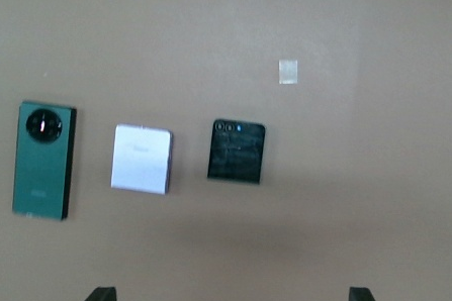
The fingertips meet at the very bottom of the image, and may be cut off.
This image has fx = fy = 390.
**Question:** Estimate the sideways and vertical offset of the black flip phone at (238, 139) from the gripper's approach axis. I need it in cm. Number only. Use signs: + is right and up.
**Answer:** [-1.7, 4.2]

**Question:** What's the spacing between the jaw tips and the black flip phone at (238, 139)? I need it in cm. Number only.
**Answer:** 37.1

